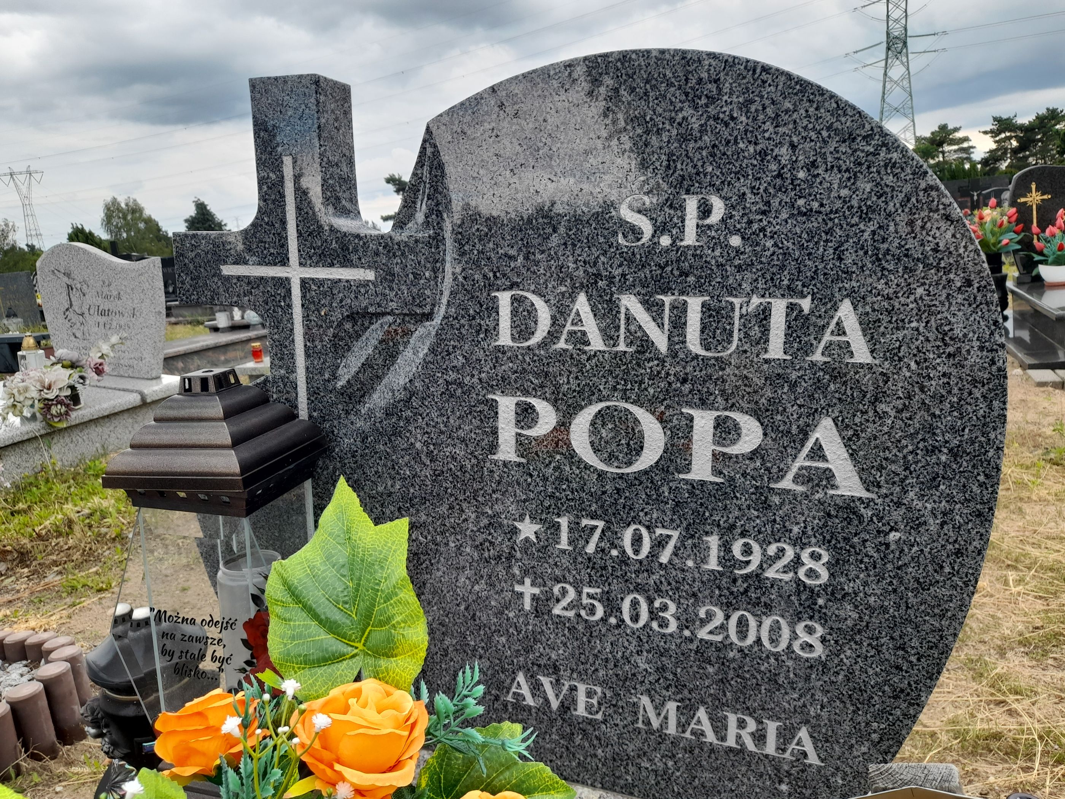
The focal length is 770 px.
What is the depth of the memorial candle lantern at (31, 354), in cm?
375.0
